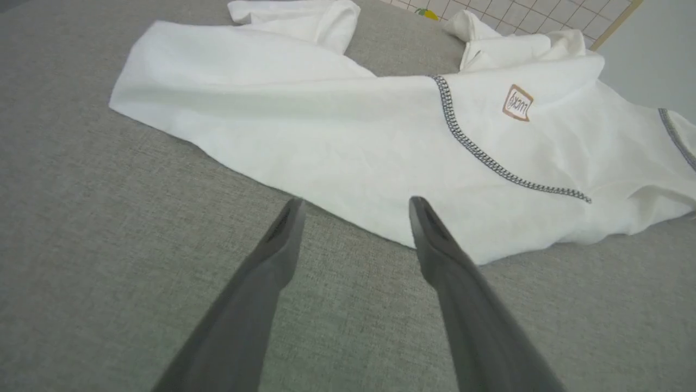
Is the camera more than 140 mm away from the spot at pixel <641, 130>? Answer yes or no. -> Yes.
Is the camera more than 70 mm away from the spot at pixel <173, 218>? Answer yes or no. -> Yes.
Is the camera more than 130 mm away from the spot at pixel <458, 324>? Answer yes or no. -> No.
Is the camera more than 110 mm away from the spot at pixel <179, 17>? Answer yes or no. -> Yes.
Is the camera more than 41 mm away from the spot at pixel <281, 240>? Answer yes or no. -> Yes.
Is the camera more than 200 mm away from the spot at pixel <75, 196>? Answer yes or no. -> No.
